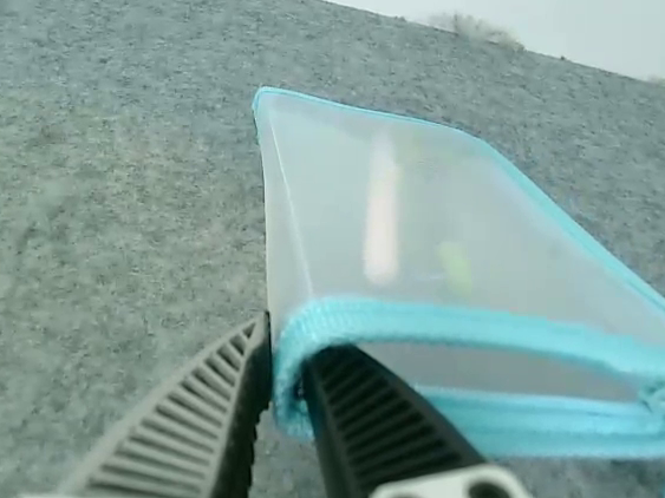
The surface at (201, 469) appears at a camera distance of 3.3 inches.
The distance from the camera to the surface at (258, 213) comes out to 9.8 inches.
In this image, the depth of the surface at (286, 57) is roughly 13.0 inches.
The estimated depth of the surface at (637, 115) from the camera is 14.2 inches.
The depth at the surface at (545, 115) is 13.4 inches.
